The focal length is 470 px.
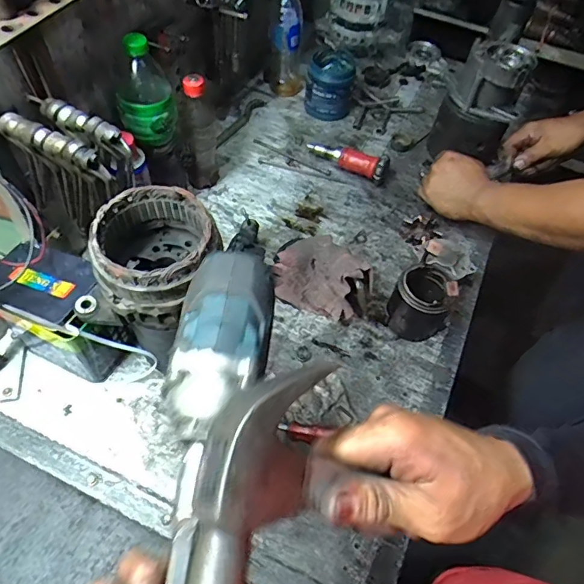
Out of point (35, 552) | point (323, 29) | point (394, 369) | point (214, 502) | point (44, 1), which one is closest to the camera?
point (214, 502)

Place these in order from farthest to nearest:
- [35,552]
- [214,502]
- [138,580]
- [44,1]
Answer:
[35,552] > [44,1] > [138,580] > [214,502]

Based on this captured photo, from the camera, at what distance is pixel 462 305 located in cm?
73.3

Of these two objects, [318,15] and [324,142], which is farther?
[318,15]

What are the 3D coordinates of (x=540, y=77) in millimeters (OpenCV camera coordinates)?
(873, -752, 1650)

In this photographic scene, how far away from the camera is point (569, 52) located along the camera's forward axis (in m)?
1.463

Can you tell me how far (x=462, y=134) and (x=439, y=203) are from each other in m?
0.158

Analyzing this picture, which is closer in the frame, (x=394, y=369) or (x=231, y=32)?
(x=394, y=369)

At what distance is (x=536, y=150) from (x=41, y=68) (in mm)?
742

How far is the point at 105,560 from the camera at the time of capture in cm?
53.2

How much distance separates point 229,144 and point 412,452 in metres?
0.779

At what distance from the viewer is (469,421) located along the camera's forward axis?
1520 millimetres

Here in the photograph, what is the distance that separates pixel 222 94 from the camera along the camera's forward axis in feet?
3.163

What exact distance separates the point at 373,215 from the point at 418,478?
2.054 ft

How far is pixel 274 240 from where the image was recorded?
2.559ft

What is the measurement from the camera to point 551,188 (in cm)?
64.5

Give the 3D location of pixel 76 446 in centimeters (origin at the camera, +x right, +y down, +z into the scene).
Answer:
(-26.4, 18.9, 57.5)

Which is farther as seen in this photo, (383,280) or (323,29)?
(323,29)

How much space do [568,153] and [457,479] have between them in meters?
0.756

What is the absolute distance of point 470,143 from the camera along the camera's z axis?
0.853 m

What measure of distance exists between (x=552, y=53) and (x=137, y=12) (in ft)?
4.634

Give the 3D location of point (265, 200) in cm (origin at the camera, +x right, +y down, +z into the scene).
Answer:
(-4.7, -16.2, 83.2)

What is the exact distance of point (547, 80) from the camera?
1634 millimetres
